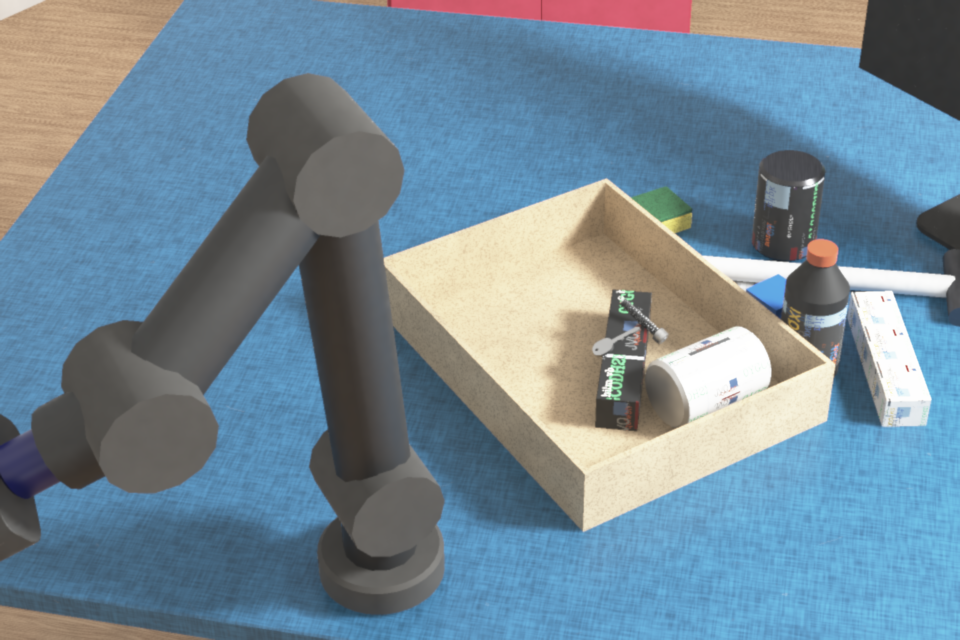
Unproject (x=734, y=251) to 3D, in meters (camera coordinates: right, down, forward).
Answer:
(0.297, -0.080, 1.943)

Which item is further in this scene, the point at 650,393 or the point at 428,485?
the point at 650,393

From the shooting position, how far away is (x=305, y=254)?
1.243 m

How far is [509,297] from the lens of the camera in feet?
6.150

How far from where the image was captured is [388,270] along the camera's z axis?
1.798 metres

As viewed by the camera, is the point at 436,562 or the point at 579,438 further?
the point at 579,438

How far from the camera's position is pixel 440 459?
1669 mm

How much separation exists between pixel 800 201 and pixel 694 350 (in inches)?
11.42

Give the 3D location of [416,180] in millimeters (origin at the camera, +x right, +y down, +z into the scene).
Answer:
(-79, -173, 2072)

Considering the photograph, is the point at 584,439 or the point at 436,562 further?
the point at 584,439

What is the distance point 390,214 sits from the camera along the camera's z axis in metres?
2.014

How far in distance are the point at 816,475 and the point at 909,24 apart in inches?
24.45

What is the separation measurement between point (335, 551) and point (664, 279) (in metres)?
0.559

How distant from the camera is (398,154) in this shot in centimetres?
123.1

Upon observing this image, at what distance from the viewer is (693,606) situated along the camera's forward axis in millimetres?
1510

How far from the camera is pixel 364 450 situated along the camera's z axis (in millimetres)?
1410

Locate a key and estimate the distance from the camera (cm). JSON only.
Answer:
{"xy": [609, 344], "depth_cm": 173.0}

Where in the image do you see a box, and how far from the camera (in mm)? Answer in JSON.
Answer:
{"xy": [888, 360], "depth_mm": 1725}

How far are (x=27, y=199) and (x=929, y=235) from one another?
2.256 metres
